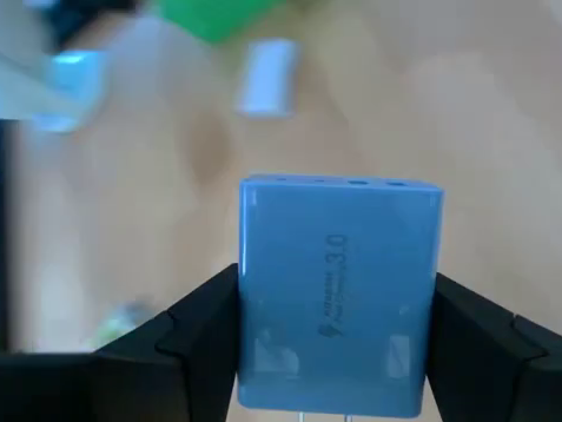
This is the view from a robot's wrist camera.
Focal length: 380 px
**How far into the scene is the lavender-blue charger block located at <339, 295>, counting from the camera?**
8.4 cm

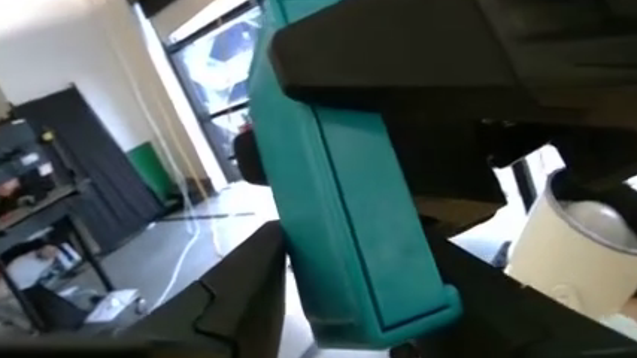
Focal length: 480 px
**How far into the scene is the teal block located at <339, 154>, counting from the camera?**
7.8 cm

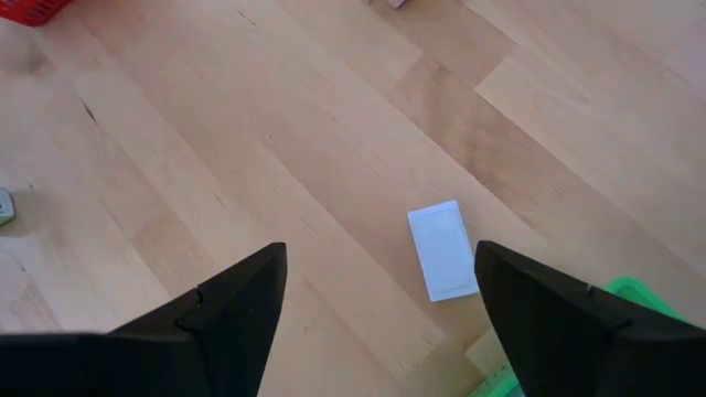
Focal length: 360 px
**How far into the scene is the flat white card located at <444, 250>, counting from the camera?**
23.9 cm

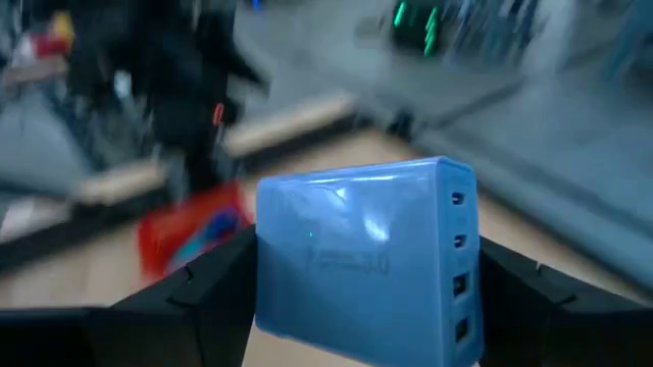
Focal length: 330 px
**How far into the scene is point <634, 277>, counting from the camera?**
38.3 cm

